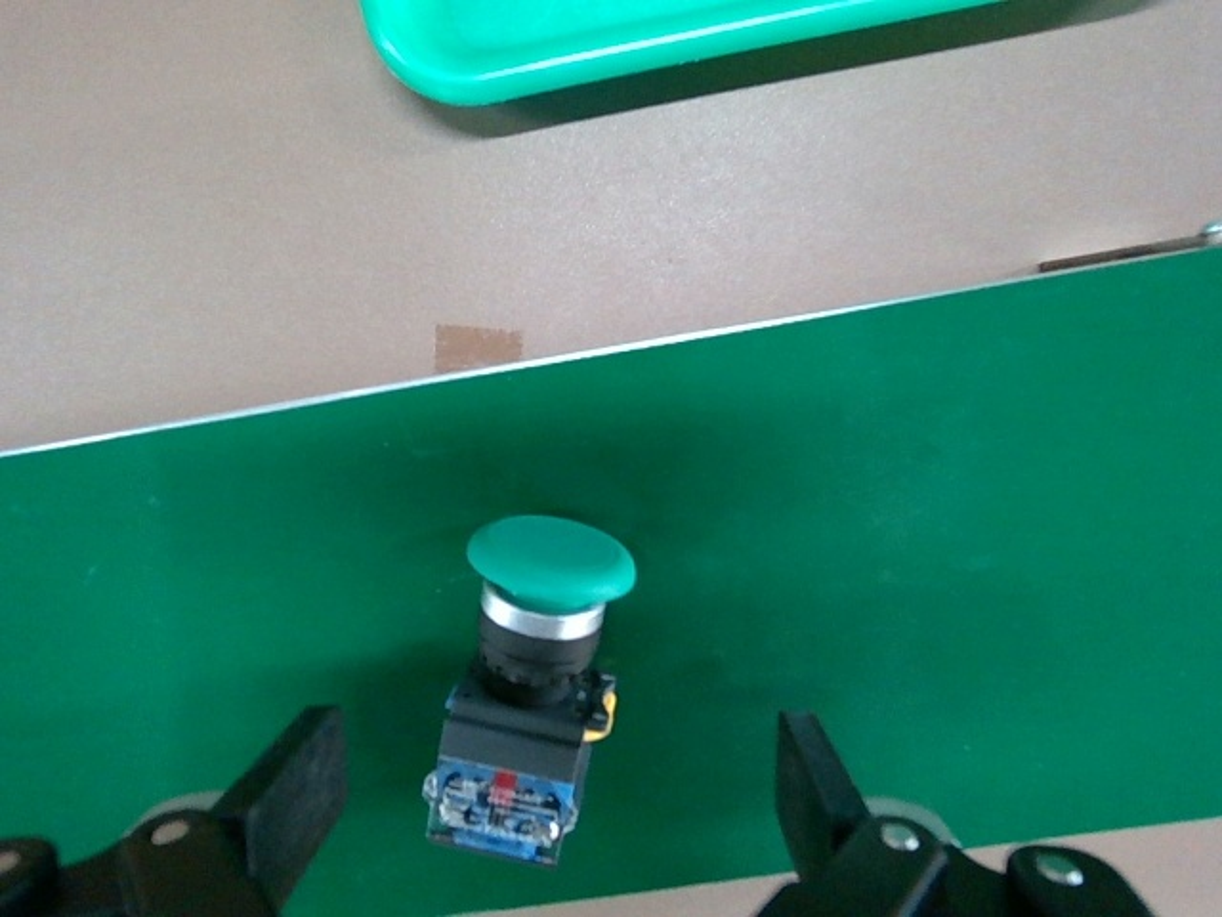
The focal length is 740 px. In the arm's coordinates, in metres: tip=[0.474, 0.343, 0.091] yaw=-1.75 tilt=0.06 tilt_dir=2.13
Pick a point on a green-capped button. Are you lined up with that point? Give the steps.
Green-capped button: at (535, 669)
Spot straight below the gripper: (567, 730)
Error right in the picture ~ -0.007 m
Error up in the picture ~ 0.014 m
Picture right, in the arm's axes = (cos(yaw), sin(yaw)) = (cos(-1.75), sin(-1.75)) = (-0.178, -0.984)
Picture up, in the arm's axes = (-sin(yaw), cos(yaw)) = (0.984, -0.178)
Move = error right * picture right + error up * picture up = -0.007 * (-0.178, -0.984) + 0.014 * (0.984, -0.178) = (0.015, 0.004) m
New position = tip + move = (0.474, 0.343) + (0.015, 0.004) = (0.489, 0.347) m
Length of the move = sqrt(0.015**2 + 0.004**2) = 0.016 m
Lined up (within 0.02 m)? 0.016 < 0.02, so yes
